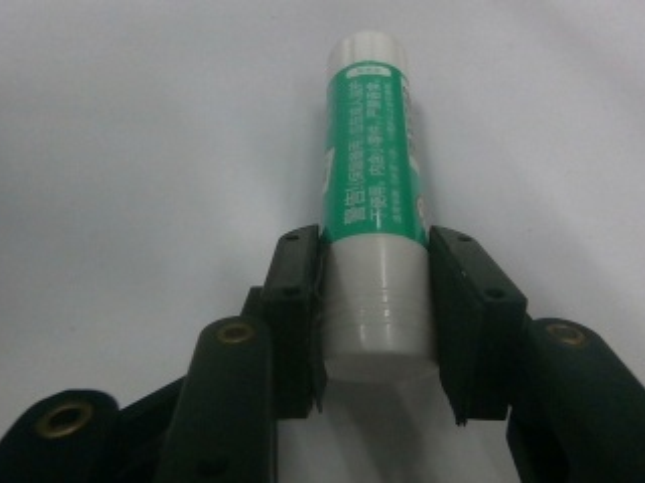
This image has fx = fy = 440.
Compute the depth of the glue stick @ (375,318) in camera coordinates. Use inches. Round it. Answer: I'd estimate 3 in.
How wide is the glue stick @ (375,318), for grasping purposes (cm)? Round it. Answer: Around 2 cm, I'd say.
